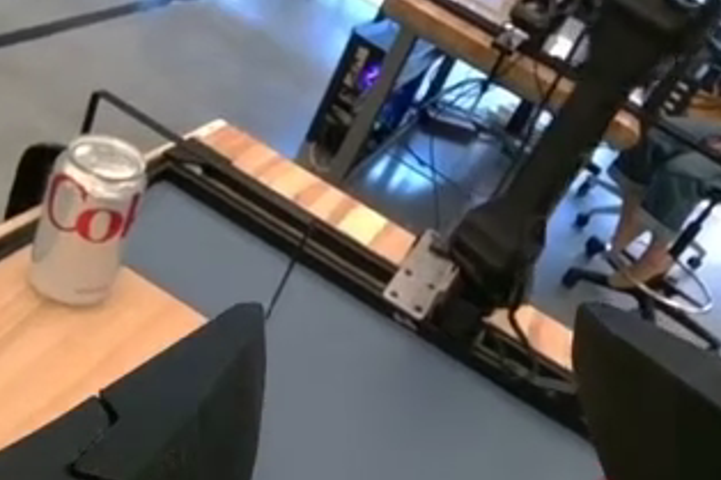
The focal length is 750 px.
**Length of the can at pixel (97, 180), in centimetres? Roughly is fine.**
13 cm.

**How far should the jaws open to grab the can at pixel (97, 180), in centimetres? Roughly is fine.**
6 cm.

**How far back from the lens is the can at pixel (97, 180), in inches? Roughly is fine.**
21 in.

